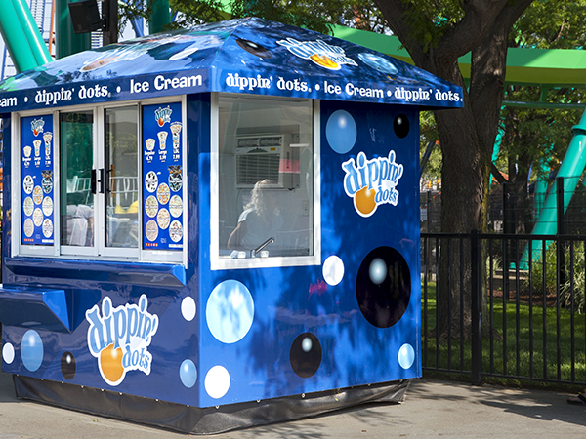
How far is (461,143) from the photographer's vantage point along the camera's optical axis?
367 inches

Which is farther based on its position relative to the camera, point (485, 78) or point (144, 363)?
point (485, 78)

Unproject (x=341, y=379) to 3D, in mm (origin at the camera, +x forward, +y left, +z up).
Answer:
(6428, -370, -1238)

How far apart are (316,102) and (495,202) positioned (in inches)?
526

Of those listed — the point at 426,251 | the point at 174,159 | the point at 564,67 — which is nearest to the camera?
the point at 174,159

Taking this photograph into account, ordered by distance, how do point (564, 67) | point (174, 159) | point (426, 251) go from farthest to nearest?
point (564, 67) > point (426, 251) > point (174, 159)

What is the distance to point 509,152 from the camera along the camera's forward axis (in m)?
26.9

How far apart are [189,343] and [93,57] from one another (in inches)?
103

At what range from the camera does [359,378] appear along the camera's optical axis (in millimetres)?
6552

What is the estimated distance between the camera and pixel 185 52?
587 centimetres

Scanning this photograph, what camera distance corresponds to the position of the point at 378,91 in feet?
20.6

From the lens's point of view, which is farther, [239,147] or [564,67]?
[564,67]

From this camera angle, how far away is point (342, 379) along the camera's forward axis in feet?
21.1

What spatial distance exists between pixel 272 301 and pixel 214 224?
74 cm

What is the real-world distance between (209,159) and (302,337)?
151cm

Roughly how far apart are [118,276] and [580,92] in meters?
25.0

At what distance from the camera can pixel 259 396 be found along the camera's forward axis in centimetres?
595

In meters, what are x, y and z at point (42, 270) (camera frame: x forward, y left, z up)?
(6.62, 2.04, -0.42)

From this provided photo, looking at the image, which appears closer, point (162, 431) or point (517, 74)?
point (162, 431)

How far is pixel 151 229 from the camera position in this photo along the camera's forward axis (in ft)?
19.9

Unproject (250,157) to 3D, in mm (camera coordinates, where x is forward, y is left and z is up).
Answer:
(6348, 327, 475)

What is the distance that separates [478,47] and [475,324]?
11.6 ft

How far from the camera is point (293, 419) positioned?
6254mm
